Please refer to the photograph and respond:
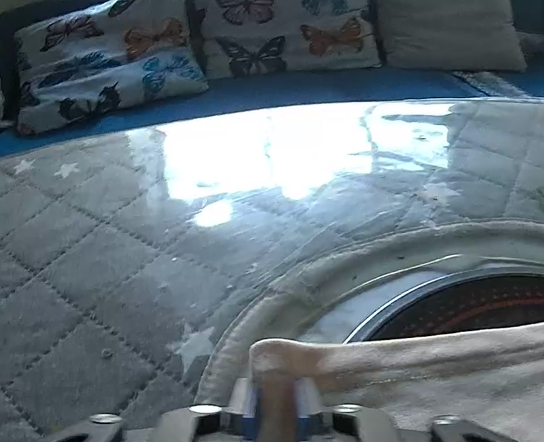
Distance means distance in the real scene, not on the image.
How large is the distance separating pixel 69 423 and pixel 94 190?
181 millimetres

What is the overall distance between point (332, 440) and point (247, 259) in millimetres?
149

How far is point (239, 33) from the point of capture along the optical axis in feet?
4.807

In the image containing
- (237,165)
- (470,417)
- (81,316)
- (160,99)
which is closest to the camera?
(470,417)

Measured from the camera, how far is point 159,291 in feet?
0.723

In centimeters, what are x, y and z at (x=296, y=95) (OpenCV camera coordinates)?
(7.2, -37.4, 133.0)

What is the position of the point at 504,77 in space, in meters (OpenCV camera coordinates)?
(0.856, -0.558, 1.507)

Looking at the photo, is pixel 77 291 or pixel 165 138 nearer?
pixel 77 291

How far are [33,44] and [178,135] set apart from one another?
4.439 ft

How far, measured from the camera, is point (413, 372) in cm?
16.2

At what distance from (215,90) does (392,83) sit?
564mm

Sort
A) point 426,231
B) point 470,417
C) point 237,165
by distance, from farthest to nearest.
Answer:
point 237,165 > point 426,231 > point 470,417

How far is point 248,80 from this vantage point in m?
1.464

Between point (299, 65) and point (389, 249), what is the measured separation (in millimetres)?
1376

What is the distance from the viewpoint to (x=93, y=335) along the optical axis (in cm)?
19.8

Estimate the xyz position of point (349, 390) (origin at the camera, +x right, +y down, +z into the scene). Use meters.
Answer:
(0.028, 0.061, 0.158)

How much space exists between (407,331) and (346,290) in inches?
1.41

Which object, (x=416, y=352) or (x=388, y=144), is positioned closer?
(x=416, y=352)

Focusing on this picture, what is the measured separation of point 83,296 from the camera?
220 millimetres

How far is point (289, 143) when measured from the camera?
1.119ft

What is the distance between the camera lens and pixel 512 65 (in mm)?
1568

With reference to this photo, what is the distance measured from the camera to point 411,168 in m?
0.308

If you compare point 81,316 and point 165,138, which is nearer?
point 81,316
